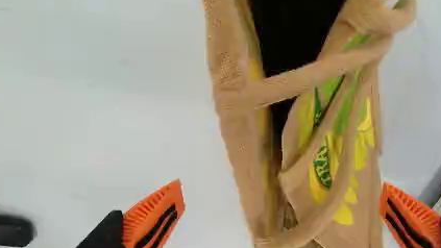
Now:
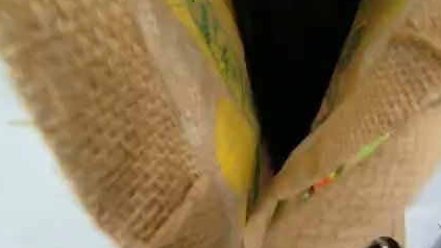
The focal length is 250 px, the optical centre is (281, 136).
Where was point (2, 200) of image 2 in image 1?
[63, 160]
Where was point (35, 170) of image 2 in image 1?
[93, 136]
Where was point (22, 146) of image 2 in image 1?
[85, 116]
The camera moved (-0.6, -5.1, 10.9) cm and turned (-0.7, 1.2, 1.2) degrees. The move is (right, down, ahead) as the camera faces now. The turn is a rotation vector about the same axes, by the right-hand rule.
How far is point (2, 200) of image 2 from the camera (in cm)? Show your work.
In image 1: (63, 160)
Lens distortion: too large to triangulate
Depth by eye: about 39.7 cm
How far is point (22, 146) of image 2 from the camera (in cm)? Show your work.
In image 1: (85, 116)
Lens distortion: too large to triangulate
Depth by eye: about 36.2 cm
